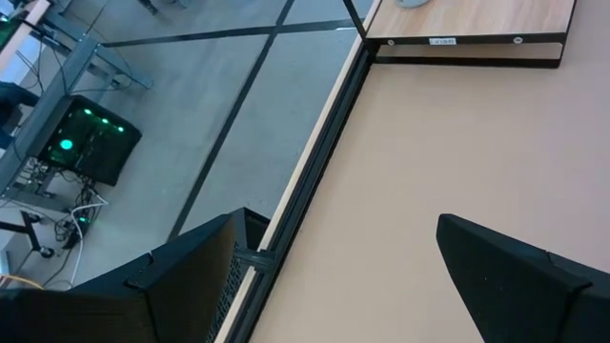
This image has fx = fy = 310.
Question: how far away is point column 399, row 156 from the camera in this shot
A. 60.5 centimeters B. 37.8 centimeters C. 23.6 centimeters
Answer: B

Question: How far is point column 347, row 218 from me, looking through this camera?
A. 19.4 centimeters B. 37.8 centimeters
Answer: B

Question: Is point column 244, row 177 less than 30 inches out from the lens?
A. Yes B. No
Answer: B

